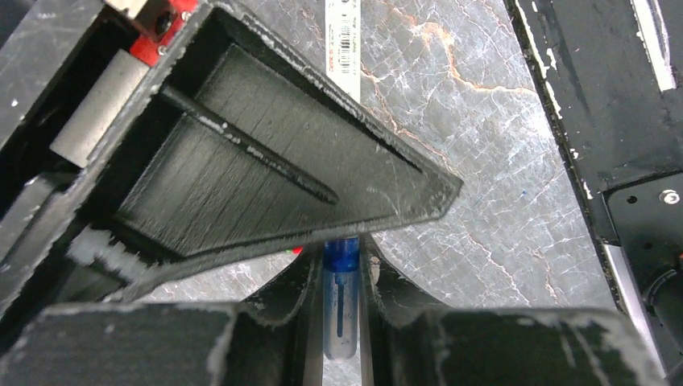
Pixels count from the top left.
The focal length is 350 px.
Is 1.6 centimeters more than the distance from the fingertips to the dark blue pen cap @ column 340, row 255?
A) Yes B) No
B
